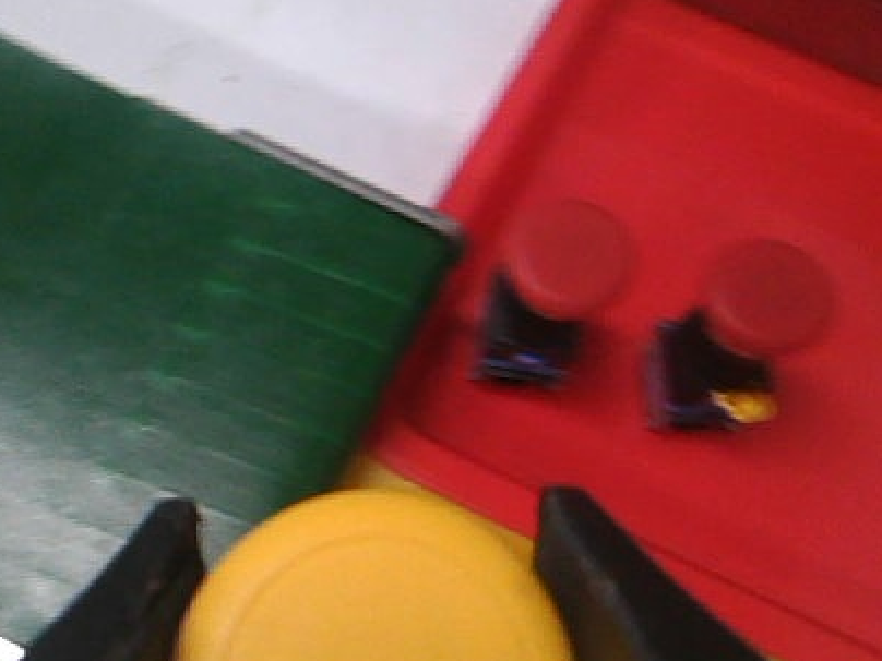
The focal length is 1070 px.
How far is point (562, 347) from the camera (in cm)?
33.9
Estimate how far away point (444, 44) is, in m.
0.43
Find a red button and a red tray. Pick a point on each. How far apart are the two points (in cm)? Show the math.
Red button: pixel (566, 245), depth ≈ 31.1 cm
Red tray: pixel (714, 90), depth ≈ 43.0 cm
Offset in the image plane ≈ 10.5 cm
Depth offset = 43.0 − 31.1 = 11.9 cm
Straight-line distance = √(offset in the image plane² + depth offset²) = √(10.5² + 11.9²) = 15.9 cm
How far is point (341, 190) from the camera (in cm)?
32.1
